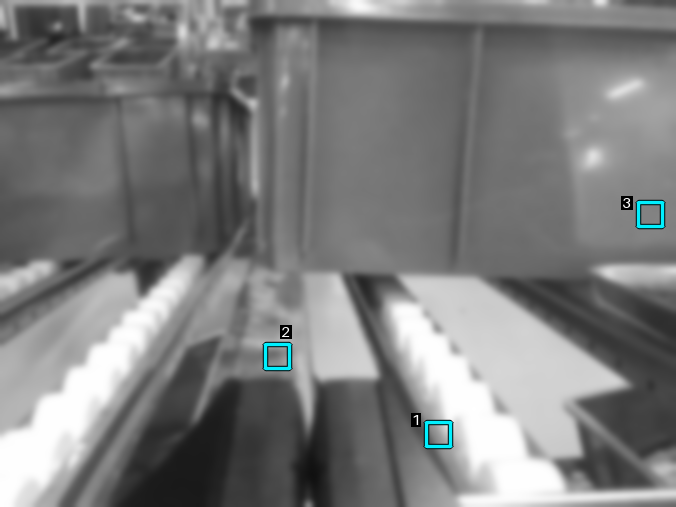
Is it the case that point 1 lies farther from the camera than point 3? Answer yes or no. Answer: No.
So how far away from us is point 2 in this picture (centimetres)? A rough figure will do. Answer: 31
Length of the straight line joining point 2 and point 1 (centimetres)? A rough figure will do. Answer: 8
